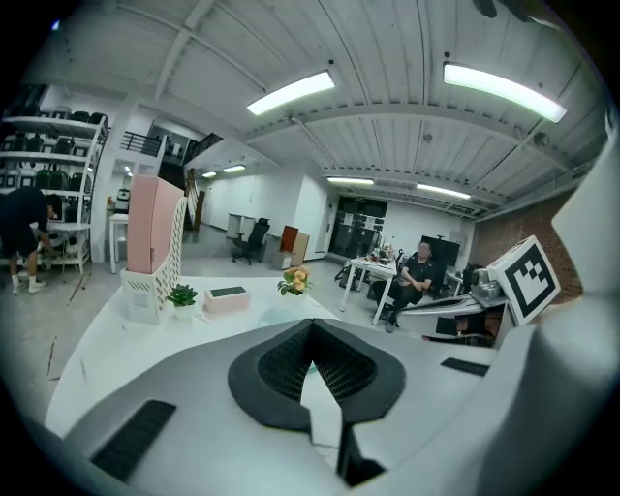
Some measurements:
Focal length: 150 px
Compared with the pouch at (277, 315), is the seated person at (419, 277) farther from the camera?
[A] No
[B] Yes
[B] Yes
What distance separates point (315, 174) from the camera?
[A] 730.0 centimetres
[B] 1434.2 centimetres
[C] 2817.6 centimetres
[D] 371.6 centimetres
[D] 371.6 centimetres
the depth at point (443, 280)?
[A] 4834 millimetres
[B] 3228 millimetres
[B] 3228 millimetres
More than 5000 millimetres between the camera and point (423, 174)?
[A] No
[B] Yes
[A] No
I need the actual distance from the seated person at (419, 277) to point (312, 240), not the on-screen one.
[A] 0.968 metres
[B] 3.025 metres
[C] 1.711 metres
[B] 3.025 metres
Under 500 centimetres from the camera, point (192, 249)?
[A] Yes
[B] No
[A] Yes
